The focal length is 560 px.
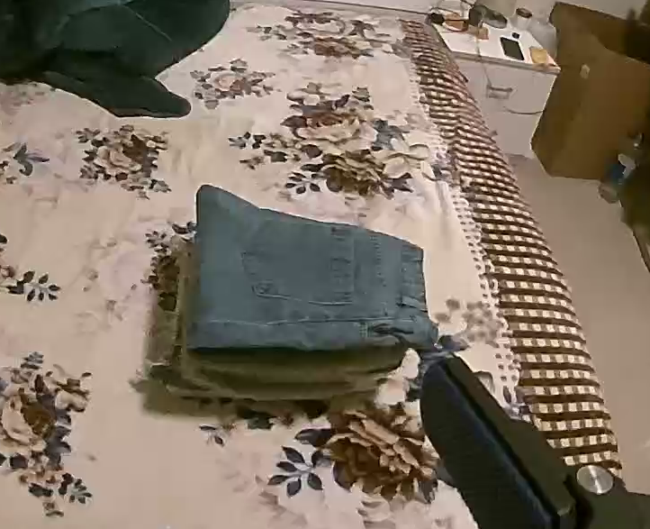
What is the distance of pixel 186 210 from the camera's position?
98.3cm

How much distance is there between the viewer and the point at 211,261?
2.273ft

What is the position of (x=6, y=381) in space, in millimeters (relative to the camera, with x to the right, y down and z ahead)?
(-445, 183, 682)

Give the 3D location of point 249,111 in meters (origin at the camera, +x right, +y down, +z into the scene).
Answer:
(-0.171, -0.358, 1.243)

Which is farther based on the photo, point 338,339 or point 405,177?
point 405,177

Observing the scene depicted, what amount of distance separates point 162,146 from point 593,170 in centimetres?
185.3

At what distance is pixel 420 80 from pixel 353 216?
0.65 m

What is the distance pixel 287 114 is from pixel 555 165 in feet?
4.51

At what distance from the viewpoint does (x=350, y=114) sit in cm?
130.1

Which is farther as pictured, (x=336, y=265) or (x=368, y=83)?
(x=368, y=83)

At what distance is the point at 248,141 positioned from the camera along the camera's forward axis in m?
1.16

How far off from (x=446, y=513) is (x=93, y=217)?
2.517 ft

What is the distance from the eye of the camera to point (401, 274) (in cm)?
75.8

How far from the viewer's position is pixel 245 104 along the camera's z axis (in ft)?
4.13

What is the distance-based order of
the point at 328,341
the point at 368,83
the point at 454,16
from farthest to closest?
the point at 454,16 → the point at 368,83 → the point at 328,341

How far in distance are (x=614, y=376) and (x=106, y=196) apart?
1.55m

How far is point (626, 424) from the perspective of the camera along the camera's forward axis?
145.3cm

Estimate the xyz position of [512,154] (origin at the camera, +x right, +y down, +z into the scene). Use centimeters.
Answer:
(78.8, -42.1, 214.3)

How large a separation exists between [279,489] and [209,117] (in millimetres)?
840

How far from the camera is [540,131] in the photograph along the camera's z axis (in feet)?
7.20

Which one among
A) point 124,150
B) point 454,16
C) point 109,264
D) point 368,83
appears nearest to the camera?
point 109,264

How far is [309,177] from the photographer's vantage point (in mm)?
1112

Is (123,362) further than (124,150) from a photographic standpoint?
No
